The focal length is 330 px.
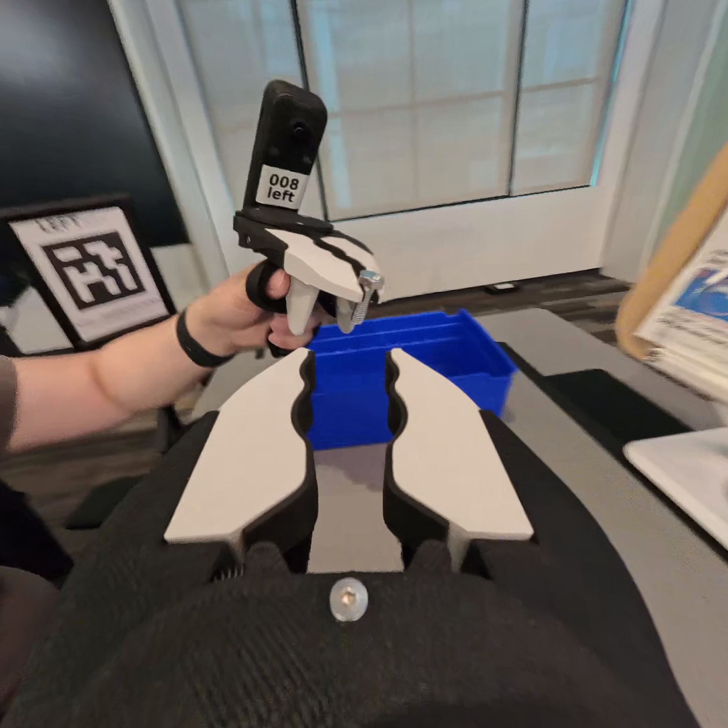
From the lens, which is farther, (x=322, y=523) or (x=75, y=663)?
(x=322, y=523)

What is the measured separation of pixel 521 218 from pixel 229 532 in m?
3.365

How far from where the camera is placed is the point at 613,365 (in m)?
0.559

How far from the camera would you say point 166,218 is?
122.2cm

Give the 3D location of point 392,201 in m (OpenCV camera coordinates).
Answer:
(0.223, -1.331, 2.742)

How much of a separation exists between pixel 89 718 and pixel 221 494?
3.5 cm

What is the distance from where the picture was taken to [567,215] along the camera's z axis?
114.31 inches

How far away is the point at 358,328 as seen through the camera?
581mm

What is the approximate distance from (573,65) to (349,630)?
3.606 metres

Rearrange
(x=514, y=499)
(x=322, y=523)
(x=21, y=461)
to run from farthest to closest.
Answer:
(x=21, y=461) > (x=322, y=523) > (x=514, y=499)

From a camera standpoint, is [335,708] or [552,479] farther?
[552,479]

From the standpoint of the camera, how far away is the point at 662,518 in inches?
12.80

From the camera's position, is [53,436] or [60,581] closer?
[53,436]

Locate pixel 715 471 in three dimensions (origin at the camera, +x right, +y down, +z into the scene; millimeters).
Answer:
(372, 114, 361)

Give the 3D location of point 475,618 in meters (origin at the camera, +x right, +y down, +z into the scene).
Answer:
(0.016, 0.037, 0.048)

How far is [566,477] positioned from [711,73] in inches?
139.91

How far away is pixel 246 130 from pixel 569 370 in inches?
109.17

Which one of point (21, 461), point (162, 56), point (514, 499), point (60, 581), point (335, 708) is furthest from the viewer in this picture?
point (162, 56)

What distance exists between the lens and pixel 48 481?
1.513 metres

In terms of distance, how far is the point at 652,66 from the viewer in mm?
2449

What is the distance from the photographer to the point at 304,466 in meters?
0.077

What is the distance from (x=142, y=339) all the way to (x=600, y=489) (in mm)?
528

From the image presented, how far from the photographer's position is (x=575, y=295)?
2.761 meters
